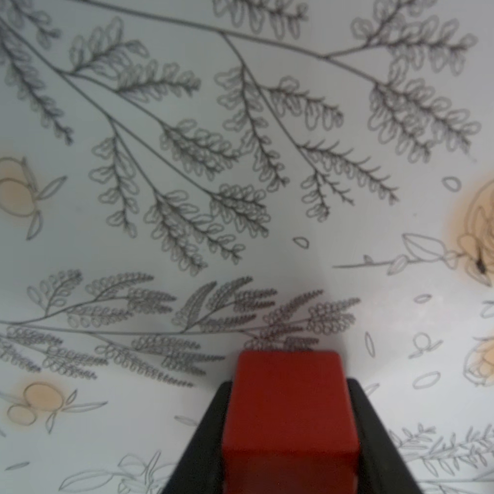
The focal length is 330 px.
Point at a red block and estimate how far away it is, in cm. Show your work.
Location: (290, 448)
Endpoints: (225, 427), (355, 427)
Span in the image = 355 - 225 = 130 px
Physical span: about 2.9 cm
Distance = focal length * physical span / span in the image = 330 * 2.9 / 130 = 7.4 cm
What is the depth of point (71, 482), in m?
0.113
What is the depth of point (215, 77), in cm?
6.9
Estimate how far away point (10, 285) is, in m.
0.086
